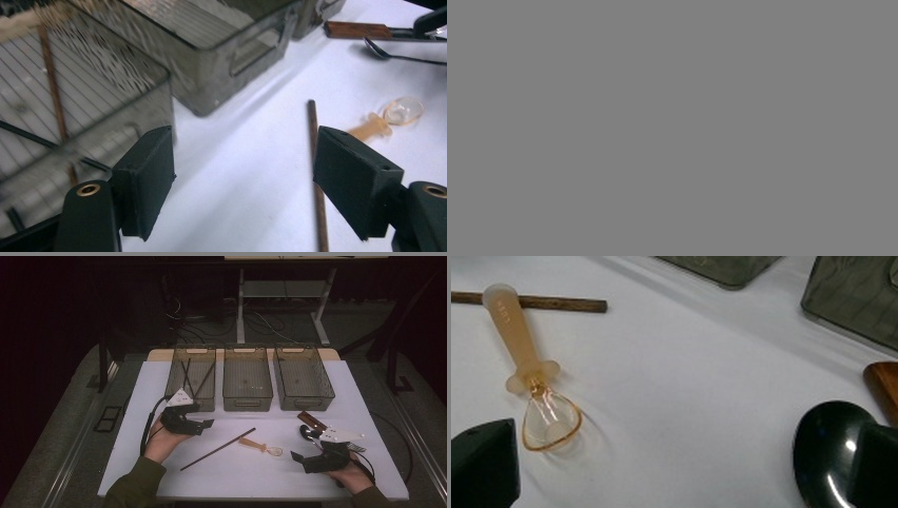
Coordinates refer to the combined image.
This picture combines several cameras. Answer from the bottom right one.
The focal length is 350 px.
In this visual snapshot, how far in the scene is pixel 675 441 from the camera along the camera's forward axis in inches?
5.81

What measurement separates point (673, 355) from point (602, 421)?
5.4 centimetres

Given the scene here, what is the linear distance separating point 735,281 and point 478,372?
0.16 meters

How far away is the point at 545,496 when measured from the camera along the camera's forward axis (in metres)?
0.13

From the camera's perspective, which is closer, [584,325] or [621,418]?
[621,418]

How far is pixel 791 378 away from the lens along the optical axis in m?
0.17

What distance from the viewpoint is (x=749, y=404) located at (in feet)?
0.53

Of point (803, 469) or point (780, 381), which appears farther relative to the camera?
point (780, 381)

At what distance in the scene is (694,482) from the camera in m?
0.14

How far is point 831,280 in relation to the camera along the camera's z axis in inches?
7.27

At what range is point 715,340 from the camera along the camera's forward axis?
19.2cm

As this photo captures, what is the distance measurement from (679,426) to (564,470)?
0.05 metres

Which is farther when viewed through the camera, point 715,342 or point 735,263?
point 735,263

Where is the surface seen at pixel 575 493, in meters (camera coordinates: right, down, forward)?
(-0.040, 0.044, 0.132)

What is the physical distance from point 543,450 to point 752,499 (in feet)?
0.28

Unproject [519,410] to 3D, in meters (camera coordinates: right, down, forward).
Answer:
(-0.074, 0.014, 0.159)

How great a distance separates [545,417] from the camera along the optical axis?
15.5 centimetres

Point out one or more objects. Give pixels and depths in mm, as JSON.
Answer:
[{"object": "orange spoon", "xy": [526, 343], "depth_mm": 175}, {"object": "metal spoon", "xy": [826, 453], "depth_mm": 129}]
